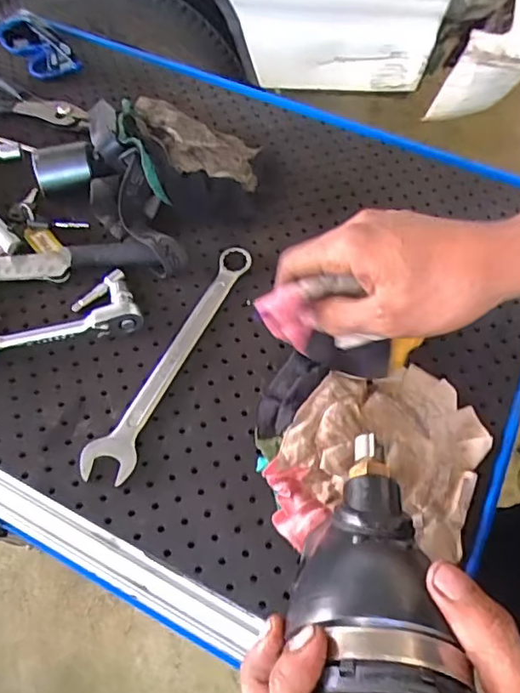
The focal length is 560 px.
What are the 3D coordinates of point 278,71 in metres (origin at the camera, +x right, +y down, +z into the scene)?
(0.044, -0.654, 1.327)

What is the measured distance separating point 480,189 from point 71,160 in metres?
0.390

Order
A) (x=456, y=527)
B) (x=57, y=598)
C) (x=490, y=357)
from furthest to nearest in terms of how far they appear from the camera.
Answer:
(x=57, y=598), (x=490, y=357), (x=456, y=527)

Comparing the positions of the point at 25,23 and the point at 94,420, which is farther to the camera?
the point at 25,23

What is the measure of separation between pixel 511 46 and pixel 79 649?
1.649 m

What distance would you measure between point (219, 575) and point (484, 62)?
1.370 meters

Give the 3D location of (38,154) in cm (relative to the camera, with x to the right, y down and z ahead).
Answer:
(-19.8, -17.2, 49.5)

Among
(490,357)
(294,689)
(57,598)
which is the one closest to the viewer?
(294,689)

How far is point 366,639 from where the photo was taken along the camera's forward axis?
0.223m

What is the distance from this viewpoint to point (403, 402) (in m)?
0.396

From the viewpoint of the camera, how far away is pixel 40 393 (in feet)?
1.360

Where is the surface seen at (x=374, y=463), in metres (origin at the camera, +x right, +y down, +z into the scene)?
(0.062, 0.063, 0.301)

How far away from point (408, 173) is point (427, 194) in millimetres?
32

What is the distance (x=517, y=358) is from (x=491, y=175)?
0.684 ft

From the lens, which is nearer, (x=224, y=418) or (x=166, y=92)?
(x=224, y=418)

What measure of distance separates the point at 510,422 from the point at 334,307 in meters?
0.160

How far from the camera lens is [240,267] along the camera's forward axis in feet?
1.581

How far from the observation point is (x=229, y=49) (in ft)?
4.341

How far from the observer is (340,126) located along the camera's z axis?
0.584 m

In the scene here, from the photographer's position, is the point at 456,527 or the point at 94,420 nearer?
the point at 456,527

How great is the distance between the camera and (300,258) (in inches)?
14.15

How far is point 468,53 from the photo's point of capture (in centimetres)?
128.1

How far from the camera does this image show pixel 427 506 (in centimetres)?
36.9
